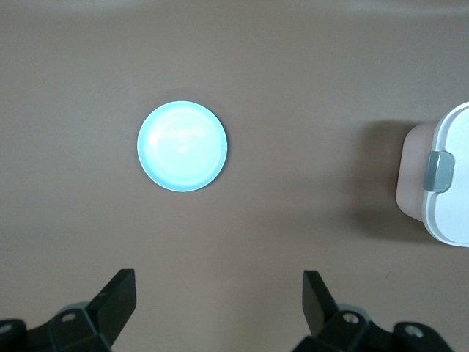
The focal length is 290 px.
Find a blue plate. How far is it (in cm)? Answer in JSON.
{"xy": [181, 143], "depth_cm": 59.8}
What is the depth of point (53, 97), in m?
0.595
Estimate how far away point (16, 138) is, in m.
0.604
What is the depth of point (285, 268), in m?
0.627
